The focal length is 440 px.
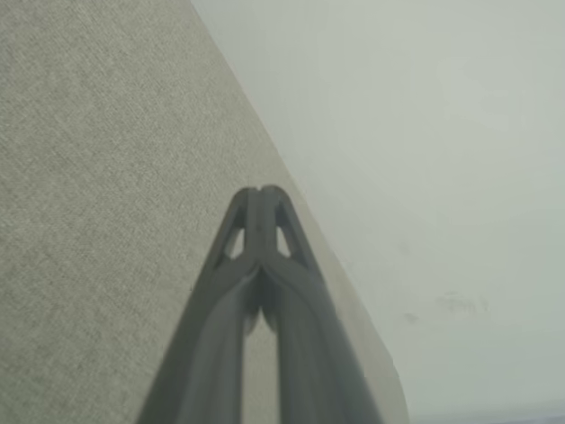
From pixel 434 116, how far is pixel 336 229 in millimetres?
263

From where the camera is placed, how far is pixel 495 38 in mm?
560

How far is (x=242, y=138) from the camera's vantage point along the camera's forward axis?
38.3cm

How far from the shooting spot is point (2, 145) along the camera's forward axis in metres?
0.165

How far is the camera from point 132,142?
0.237m

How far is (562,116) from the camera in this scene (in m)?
0.630

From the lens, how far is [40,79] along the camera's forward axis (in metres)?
0.188

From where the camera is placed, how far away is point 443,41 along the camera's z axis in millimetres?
566

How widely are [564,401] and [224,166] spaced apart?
1.196 metres

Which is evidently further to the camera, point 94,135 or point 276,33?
point 276,33

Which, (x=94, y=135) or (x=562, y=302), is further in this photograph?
(x=562, y=302)

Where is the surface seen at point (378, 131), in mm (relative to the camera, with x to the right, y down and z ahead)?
(144, -122, 661)

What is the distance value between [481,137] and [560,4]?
203 millimetres

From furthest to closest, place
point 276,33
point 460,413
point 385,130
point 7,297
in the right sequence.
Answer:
point 460,413, point 385,130, point 276,33, point 7,297

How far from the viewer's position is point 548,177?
0.701 meters

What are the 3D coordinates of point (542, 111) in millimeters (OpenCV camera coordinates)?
(375, -146, 625)

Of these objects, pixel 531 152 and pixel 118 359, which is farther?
pixel 531 152

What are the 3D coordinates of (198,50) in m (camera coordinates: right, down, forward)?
(-0.072, -0.136, 0.359)

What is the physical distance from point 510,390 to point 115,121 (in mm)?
1180

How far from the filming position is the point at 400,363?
1.052 meters

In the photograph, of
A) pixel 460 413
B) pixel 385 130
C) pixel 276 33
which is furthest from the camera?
pixel 460 413

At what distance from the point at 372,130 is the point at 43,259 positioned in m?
0.559

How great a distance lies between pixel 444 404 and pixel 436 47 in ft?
3.092
